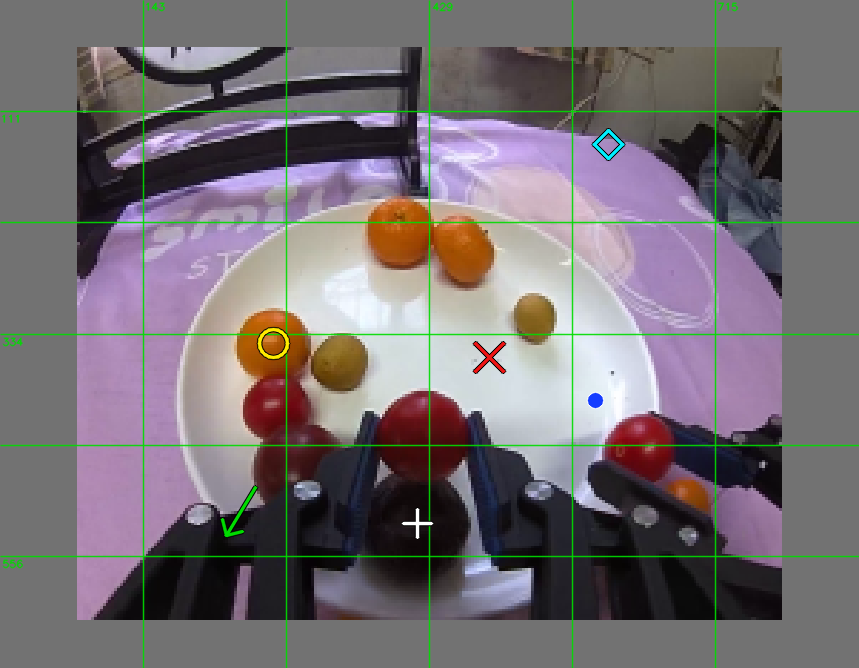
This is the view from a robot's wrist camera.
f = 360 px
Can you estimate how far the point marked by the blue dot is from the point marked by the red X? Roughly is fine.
7 cm
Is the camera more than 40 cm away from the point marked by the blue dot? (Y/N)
N
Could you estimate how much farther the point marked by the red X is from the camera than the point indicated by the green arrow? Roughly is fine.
14 cm
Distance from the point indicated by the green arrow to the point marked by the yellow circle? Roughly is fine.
11 cm
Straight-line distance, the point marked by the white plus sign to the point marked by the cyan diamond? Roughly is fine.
54 cm
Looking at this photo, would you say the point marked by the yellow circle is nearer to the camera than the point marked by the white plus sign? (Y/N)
N
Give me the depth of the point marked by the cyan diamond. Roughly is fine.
43 cm
